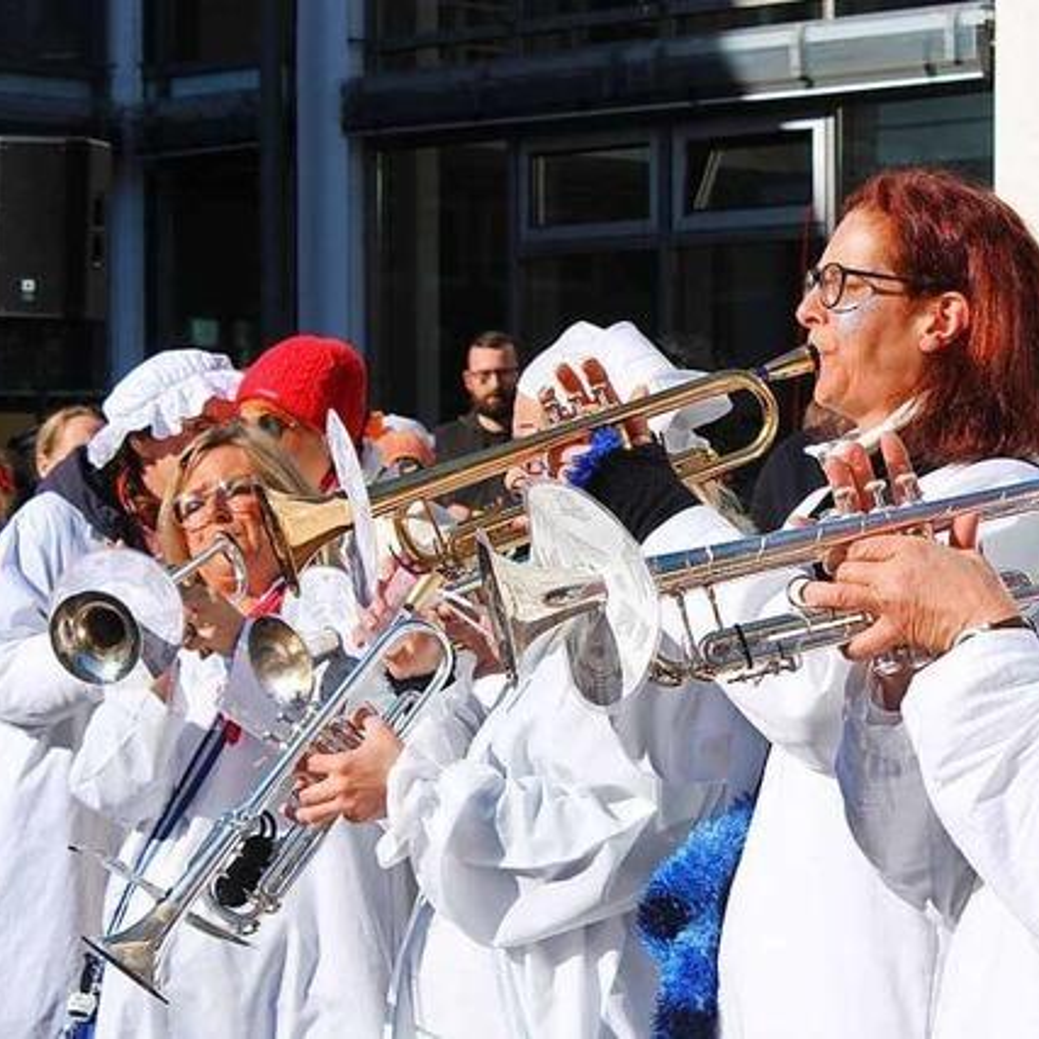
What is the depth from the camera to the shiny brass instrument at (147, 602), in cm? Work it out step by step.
Edge pixels: (52, 650), (234, 542)
True size parallel to the image plane ≈ 32.7 cm
Size in pixels = √((234 − 52)² + (650 − 542)²) = 212 px
Focal length ≈ 2770 px
Depth = focal length × true size / size in pixels = 2770 × 32.7 / 212 = 427.3 cm
